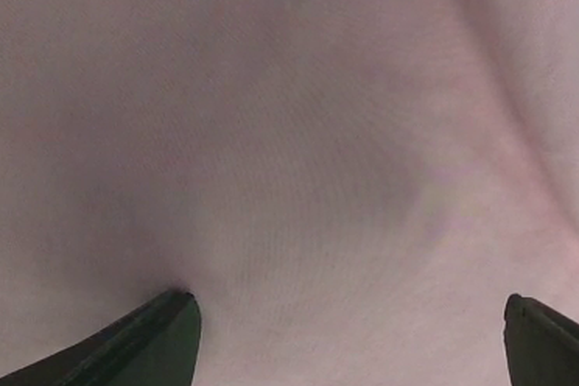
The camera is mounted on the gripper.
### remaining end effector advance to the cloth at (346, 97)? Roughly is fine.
4 centimeters

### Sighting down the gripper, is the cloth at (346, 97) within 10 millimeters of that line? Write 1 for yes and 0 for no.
0

